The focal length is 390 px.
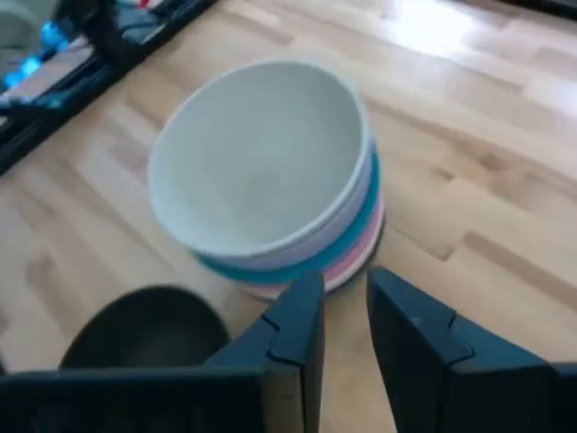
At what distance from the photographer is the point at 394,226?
15.21 inches

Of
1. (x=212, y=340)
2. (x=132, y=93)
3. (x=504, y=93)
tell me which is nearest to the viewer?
(x=212, y=340)

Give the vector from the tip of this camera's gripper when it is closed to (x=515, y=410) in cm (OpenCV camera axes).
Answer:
(0.8, 0.5, -6.4)

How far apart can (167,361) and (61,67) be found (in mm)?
578

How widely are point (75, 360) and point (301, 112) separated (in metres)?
0.271

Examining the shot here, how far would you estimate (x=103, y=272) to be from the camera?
0.459 metres

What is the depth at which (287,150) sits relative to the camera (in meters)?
0.321

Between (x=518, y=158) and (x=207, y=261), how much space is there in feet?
1.074

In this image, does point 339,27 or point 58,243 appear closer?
point 58,243

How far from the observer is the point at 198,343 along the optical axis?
14.13 inches

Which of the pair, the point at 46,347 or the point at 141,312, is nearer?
the point at 141,312

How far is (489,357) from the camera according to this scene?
59 millimetres

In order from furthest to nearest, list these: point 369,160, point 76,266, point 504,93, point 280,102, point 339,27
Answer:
point 339,27
point 76,266
point 504,93
point 280,102
point 369,160

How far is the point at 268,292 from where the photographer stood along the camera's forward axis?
28.5cm

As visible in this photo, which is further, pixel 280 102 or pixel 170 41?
pixel 170 41

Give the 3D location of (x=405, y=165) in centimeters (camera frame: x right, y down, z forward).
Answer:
(12.8, -5.6, 41.8)

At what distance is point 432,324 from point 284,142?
0.263 meters

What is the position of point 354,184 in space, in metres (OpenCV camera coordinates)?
(0.038, -0.018, 0.224)

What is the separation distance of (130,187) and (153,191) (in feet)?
0.902

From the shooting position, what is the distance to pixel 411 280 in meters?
0.355

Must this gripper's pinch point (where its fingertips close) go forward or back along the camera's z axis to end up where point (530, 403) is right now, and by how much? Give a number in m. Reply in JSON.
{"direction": "back", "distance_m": 0.067}

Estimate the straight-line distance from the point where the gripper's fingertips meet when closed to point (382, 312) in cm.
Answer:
1.8

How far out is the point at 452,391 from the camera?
0.191ft

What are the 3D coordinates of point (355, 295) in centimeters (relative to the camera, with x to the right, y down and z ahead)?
(6.3, 7.3, 36.3)

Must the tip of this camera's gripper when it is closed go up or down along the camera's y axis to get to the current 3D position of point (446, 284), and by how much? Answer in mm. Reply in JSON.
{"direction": "down", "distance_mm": 43}

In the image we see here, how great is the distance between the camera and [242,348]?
62 mm

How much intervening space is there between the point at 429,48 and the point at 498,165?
0.200 metres
